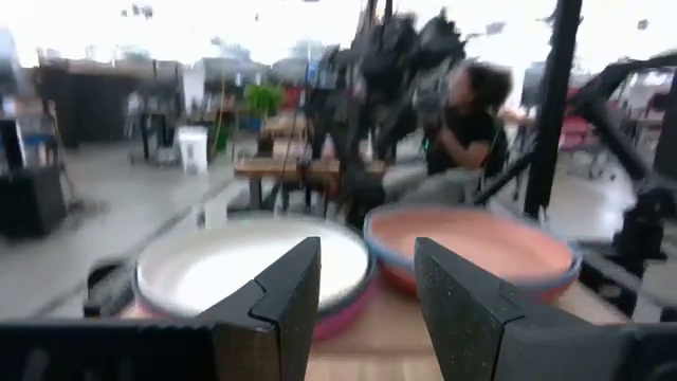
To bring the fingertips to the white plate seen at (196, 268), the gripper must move 14.1 centimetres left, 11.3 centimetres down and 16.9 centimetres forward.
